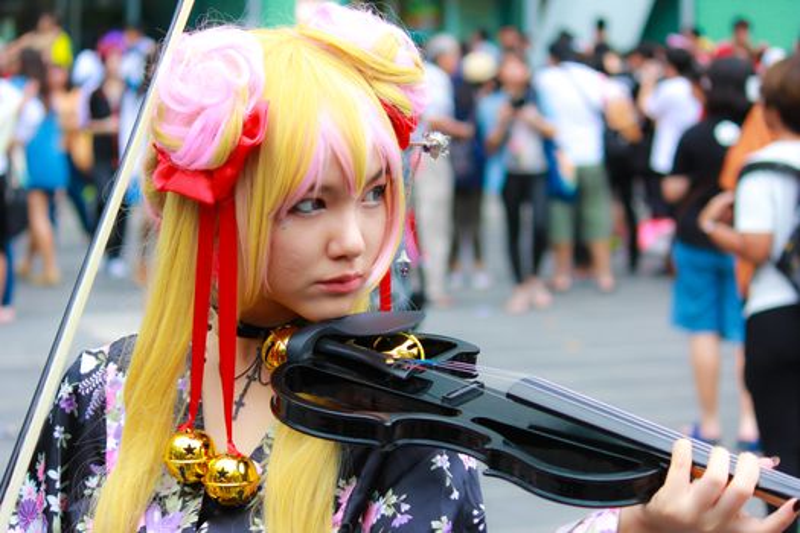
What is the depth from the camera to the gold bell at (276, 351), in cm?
292.7
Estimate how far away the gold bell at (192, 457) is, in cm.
287.4
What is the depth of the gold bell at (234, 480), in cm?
280.2
